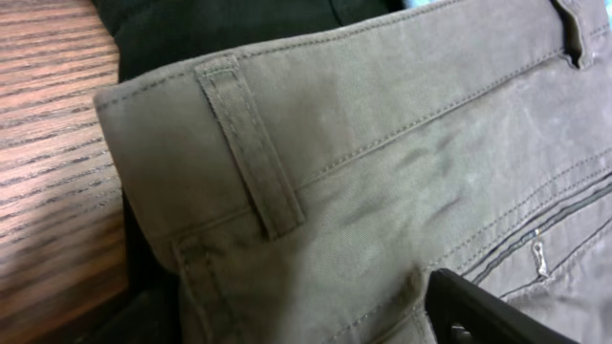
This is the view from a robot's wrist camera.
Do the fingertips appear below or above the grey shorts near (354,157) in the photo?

The fingertips appear below the grey shorts near (354,157) in the photo.

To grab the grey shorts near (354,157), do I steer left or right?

I'd say right.

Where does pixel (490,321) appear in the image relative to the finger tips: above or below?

Pixel (490,321) appears below the finger tips in the image.

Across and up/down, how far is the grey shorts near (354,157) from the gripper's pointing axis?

It's 1.6 centimetres to the right and 3.5 centimetres up in the gripper's frame.

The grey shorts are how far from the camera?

Estimated at 9.5 centimetres.

